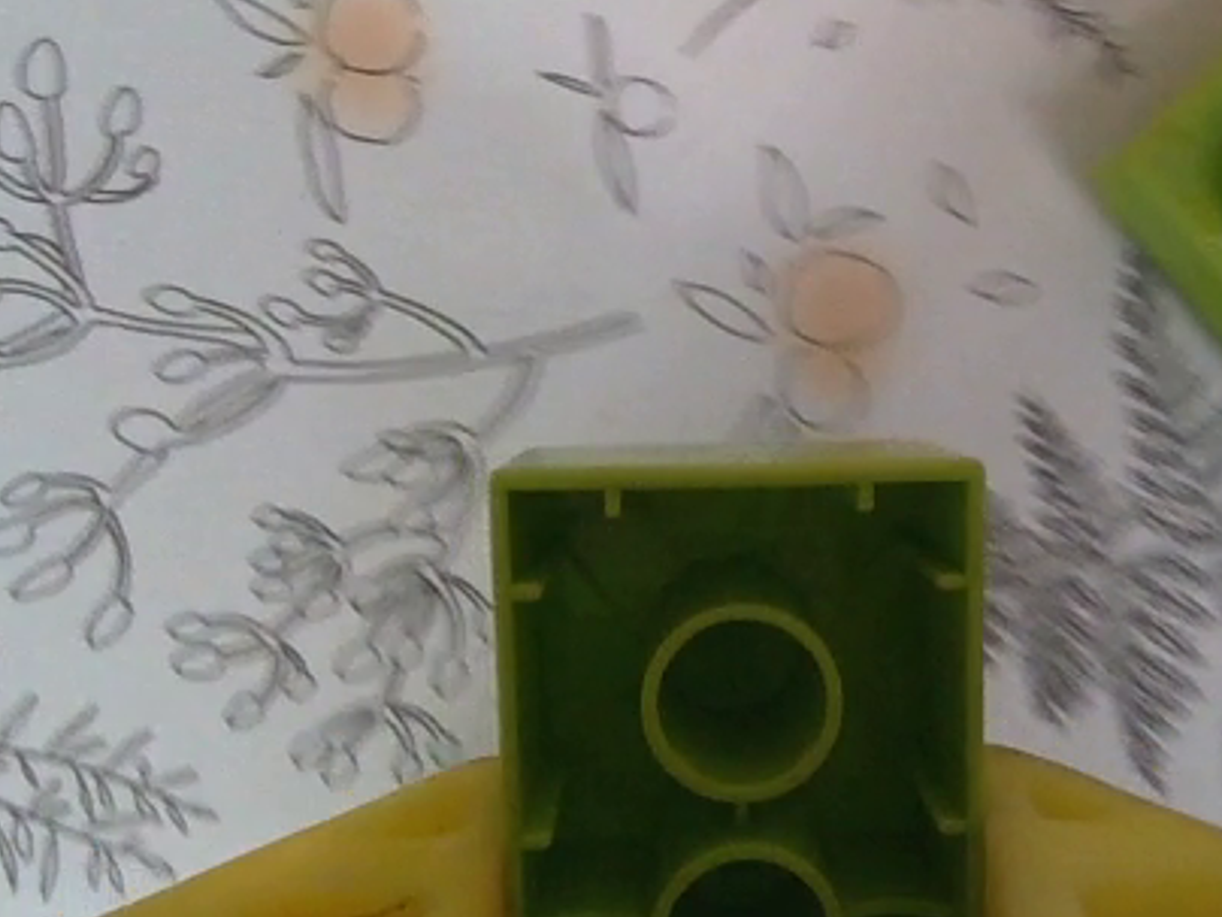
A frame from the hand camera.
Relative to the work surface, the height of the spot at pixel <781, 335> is 0.0 centimeters.
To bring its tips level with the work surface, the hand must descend 3.3 centimeters.
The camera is 12.7 centimeters above the work surface.
